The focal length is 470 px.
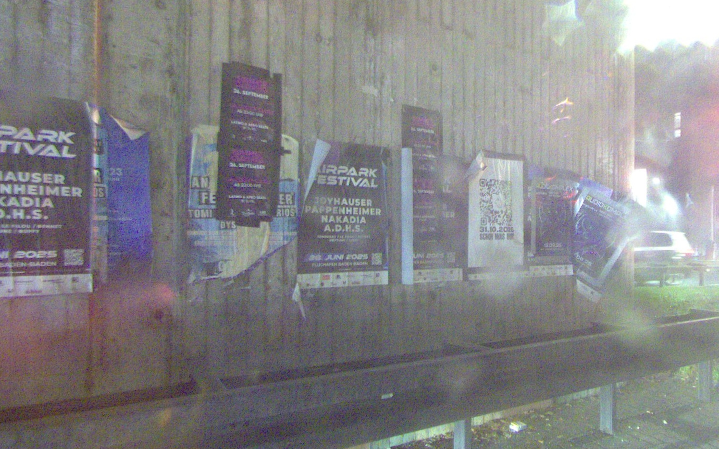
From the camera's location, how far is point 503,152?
3.40m

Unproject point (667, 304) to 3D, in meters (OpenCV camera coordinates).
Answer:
(5.75, 1.43, 8.35)

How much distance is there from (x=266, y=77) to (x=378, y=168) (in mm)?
817

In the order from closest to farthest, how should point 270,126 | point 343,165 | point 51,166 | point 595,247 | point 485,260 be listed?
1. point 51,166
2. point 270,126
3. point 343,165
4. point 485,260
5. point 595,247

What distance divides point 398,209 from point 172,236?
1314 mm

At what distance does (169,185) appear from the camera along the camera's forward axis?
8.11 feet

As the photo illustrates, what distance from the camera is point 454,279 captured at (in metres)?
3.27

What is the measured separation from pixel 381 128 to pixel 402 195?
1.40ft

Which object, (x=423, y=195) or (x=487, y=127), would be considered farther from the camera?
(x=487, y=127)

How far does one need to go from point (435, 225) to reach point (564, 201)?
1.35m

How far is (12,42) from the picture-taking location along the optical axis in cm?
216

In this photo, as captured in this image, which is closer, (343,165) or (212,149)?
(212,149)

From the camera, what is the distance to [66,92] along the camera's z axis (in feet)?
7.43

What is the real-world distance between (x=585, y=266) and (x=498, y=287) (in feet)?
2.89

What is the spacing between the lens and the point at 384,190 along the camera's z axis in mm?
3041

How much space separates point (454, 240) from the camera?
3.23 meters

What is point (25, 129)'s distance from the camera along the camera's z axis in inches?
86.7

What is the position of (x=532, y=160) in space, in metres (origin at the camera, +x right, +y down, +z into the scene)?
(1.37, -0.49, 3.63)

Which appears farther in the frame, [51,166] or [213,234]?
[213,234]

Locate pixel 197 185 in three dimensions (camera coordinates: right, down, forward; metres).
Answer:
(-0.82, -0.19, 2.51)

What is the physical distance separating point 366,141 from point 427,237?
2.41 ft

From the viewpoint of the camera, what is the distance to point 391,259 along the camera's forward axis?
3.03m

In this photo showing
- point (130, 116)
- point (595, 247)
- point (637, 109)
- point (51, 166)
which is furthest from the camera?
point (637, 109)
